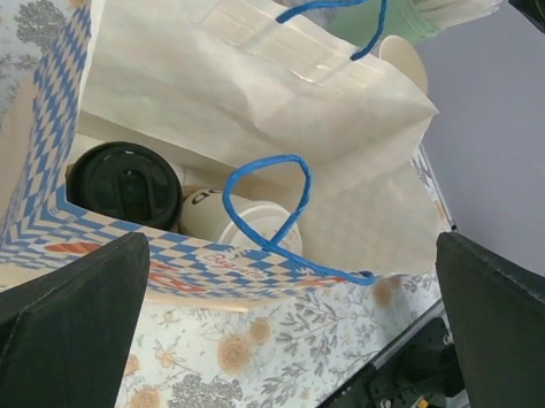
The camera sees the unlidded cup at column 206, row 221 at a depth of 447 mm.
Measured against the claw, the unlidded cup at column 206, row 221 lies left.
